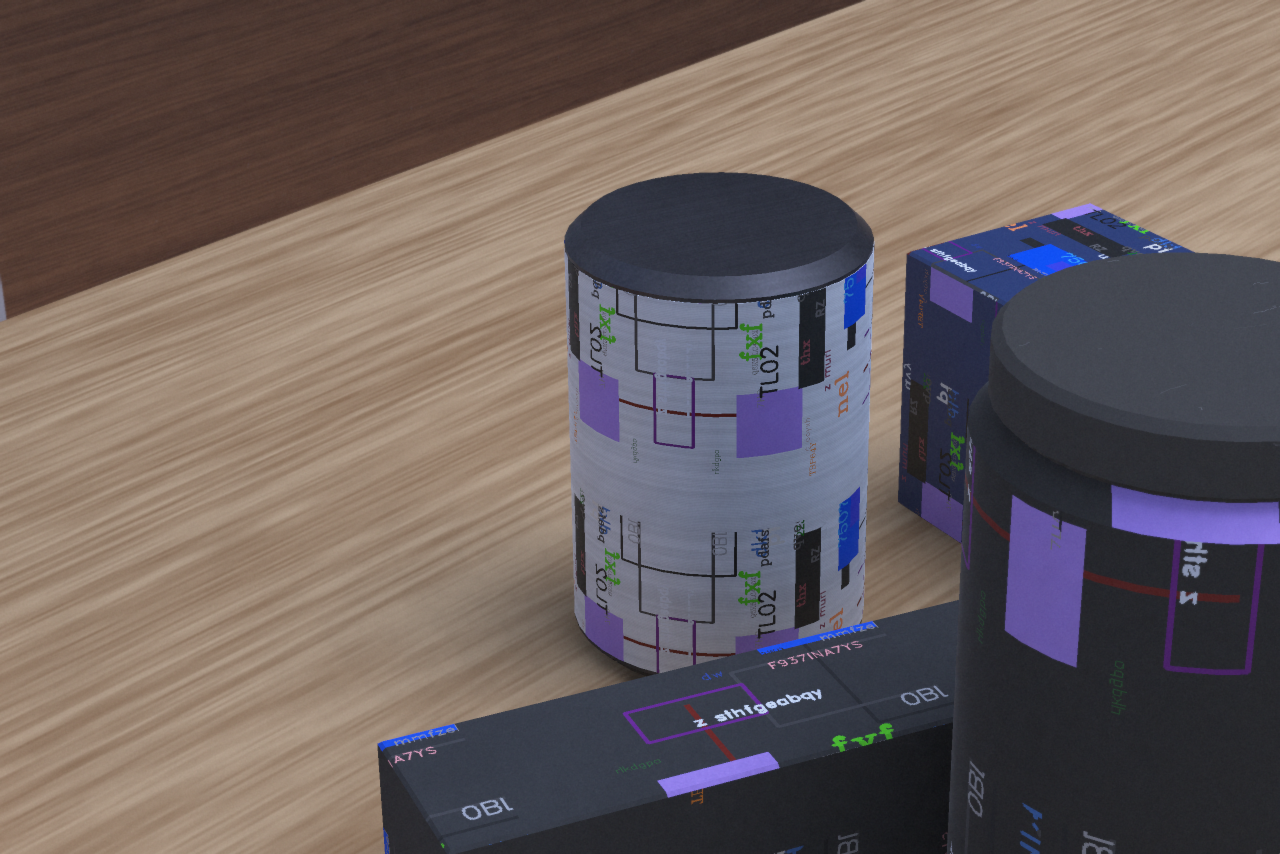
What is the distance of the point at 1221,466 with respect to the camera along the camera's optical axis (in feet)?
1.459

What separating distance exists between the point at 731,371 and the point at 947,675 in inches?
3.38

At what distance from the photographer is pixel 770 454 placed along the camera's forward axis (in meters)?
0.606

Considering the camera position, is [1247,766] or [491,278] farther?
[491,278]

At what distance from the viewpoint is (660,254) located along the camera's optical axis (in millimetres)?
600

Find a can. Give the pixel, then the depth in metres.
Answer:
(717, 416), 0.600 metres

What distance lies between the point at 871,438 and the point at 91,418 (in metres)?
0.233

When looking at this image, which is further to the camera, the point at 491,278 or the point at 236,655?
the point at 491,278

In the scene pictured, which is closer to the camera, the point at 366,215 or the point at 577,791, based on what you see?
the point at 577,791

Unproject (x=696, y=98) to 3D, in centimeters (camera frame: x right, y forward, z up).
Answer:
(2.2, 102.7, 13.0)

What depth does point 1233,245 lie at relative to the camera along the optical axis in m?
0.885

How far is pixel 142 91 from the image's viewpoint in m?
2.878

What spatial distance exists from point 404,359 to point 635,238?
0.216 m

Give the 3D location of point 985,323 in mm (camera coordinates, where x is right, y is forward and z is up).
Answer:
(89, 665, 27)

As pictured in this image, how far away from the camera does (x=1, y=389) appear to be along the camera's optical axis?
796 mm

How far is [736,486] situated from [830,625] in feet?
0.171

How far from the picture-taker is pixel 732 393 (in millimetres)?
597

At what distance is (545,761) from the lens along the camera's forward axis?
1.772 feet
